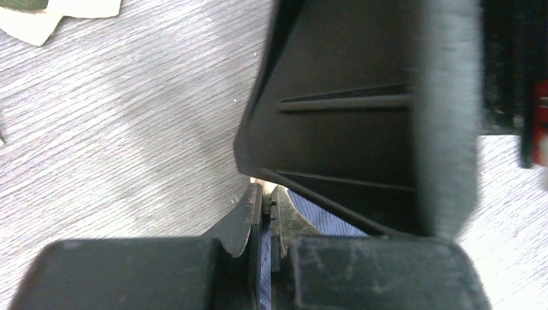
- closest to cam between pixel column 141, row 130 and pixel column 361, row 100?
a) pixel column 141, row 130
b) pixel column 361, row 100
- b)
- What is the depth value of pixel column 238, row 192?
a) 12.3 centimeters
b) 18.4 centimeters
- b)
- Is pixel column 230, row 235 in excess of 4 centimeters from the lens?
a) Yes
b) No
- a)
- What's the z-distance of pixel column 290, row 256 from the camera?
a) 2.5 centimeters
b) 1.7 centimeters
c) 5.6 centimeters
d) 3.8 centimeters
- d)
- Check if pixel column 38, row 250 is closer to camera than pixel column 316, row 24.
a) Yes
b) No
- b)
